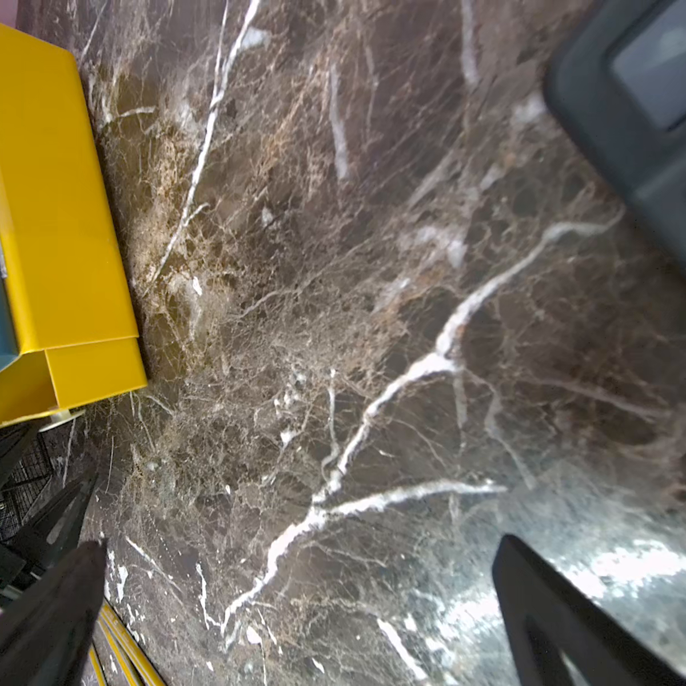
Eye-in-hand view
Horizontally, the yellow lowest drawer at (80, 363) is offset from the gripper to the left.
